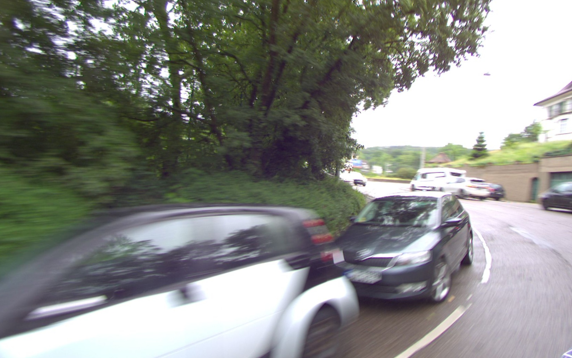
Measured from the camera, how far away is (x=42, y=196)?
6012 mm

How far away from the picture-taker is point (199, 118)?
1150 cm

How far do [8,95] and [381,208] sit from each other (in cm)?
702

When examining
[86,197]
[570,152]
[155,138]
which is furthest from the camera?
[570,152]

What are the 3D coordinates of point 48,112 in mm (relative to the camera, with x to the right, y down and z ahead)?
(-4099, -1109, 6124)

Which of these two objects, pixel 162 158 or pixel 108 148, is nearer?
pixel 108 148

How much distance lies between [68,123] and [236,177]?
4.24 metres

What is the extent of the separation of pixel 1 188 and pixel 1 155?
991 millimetres

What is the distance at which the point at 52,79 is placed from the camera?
6406 millimetres

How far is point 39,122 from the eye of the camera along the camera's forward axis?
21.5 ft

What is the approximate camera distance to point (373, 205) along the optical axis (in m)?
6.21

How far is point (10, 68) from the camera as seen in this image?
5382 mm

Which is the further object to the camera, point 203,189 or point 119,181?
point 203,189

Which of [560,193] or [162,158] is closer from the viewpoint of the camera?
[162,158]

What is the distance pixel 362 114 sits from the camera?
1113 centimetres

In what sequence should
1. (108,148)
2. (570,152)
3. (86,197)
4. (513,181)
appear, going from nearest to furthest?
(86,197)
(108,148)
(570,152)
(513,181)

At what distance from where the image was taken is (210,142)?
11.8m

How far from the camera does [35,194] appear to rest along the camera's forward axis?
6.16 meters

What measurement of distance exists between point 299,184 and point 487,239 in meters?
5.65

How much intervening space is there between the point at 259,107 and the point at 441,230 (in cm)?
678

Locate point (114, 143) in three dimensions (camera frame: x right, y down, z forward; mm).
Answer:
(-3331, -656, 6840)

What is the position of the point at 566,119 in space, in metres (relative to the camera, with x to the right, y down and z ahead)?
(32.73, -6.72, 39.18)

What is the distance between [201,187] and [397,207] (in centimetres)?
462
